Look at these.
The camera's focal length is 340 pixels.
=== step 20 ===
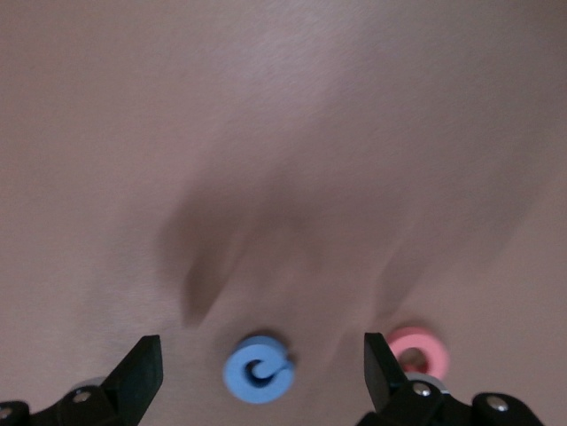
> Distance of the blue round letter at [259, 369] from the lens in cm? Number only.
16.5
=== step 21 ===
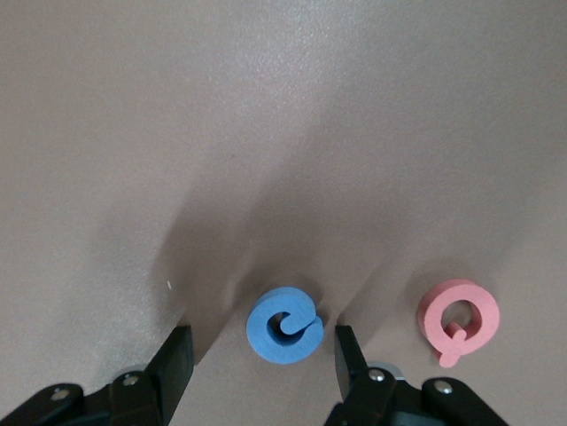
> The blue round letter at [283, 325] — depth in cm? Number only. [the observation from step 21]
14.5
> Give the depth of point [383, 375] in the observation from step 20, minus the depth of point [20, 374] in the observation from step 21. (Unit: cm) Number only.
-3.7
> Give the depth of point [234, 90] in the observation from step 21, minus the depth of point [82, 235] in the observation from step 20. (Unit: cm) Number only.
-2.4
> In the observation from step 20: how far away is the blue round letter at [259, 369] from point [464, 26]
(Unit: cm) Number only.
18.2
